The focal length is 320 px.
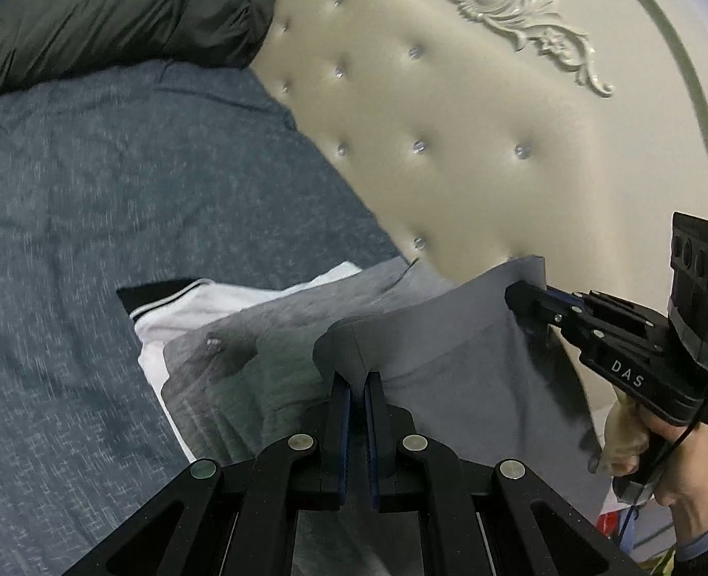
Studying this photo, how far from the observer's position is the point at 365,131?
1.362 feet

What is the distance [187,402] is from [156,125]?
1.360ft

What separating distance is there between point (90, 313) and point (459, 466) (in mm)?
317

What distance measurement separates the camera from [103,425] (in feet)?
0.60

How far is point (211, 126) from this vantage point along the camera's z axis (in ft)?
1.34

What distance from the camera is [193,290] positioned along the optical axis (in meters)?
0.21

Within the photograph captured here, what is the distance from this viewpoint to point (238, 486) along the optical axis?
61 mm

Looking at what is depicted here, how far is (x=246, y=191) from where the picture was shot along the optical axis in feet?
1.24

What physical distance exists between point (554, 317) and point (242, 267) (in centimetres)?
29.7

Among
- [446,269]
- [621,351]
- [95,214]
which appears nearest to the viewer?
[621,351]

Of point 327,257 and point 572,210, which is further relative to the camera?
point 327,257

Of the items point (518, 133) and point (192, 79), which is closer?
point (518, 133)

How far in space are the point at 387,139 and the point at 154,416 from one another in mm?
421

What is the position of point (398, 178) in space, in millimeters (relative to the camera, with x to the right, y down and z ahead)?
(60, -148, 407)

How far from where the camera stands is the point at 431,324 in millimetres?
165

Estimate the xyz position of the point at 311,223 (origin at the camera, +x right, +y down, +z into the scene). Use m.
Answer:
(-0.054, -0.083, 0.398)

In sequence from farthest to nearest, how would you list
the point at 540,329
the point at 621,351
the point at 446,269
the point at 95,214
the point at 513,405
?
the point at 446,269, the point at 95,214, the point at 540,329, the point at 513,405, the point at 621,351

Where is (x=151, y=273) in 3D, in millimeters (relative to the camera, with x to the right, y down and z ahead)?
(-206, -16, 275)

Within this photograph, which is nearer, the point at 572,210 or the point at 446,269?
the point at 572,210

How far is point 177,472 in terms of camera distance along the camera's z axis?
7.77 inches

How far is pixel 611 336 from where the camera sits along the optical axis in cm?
12.7

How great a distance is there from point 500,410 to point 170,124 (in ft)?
1.73

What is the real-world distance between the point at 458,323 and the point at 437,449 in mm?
111
